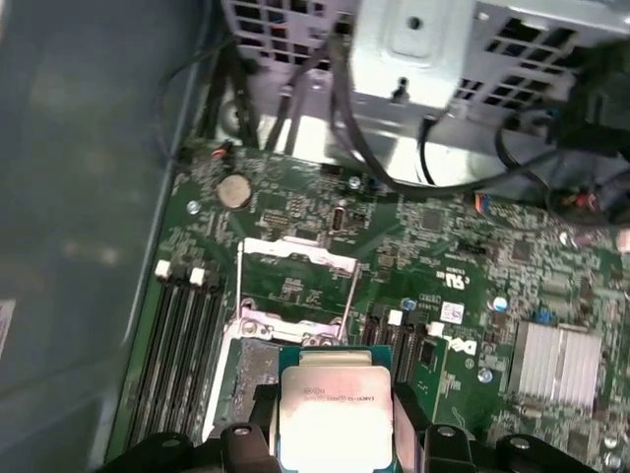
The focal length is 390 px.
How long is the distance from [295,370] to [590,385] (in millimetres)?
184

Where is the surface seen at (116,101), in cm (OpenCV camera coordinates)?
(-8.7, -6.2, 17.3)

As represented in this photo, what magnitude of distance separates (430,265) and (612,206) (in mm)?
118

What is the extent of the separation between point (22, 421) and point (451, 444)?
162 millimetres

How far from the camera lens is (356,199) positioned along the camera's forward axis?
9.58 inches

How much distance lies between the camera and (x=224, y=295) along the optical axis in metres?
0.237

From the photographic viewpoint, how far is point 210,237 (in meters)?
0.241

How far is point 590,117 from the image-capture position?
6.74 inches

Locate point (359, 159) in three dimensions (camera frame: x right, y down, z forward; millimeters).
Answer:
(31, -54, 259)

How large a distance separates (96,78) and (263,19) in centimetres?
10.3

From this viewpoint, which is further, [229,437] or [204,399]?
[204,399]

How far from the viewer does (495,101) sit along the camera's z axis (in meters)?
0.250

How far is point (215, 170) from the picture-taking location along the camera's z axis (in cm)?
24.5

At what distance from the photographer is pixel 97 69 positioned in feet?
0.508

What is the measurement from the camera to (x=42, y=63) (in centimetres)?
12.4

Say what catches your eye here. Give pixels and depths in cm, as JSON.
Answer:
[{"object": "cpu", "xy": [336, 424], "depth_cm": 14.7}]

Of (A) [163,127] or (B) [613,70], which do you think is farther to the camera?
(A) [163,127]

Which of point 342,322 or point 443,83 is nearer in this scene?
point 443,83
